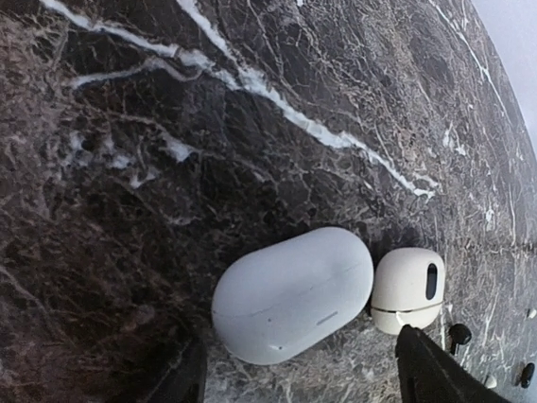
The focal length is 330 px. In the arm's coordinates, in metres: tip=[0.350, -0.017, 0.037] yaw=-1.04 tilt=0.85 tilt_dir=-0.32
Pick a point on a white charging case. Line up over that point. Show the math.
White charging case: pixel (293, 291)
Where the gripper would land: (295, 346)
Error right in the image ≈ -0.001 m
Error up in the image ≈ 0.019 m
Image right, in the arm's axes = (cos(yaw), sin(yaw)) = (cos(-1.04), sin(-1.04)) = (0.506, -0.862)
Image up, in the arm's axes = (-sin(yaw), cos(yaw)) = (0.862, 0.506)
Move = error right × image right + error up × image up = -0.001 × (0.506, -0.862) + 0.019 × (0.862, 0.506) = (0.016, 0.010) m
Goal = tip + move = (0.350, -0.017) + (0.016, 0.010) = (0.366, -0.007) m
Length of the move = √(0.016² + 0.010²) = 0.019 m
Lined up already (within 0.02 m)? 0.019 < 0.02, so yes
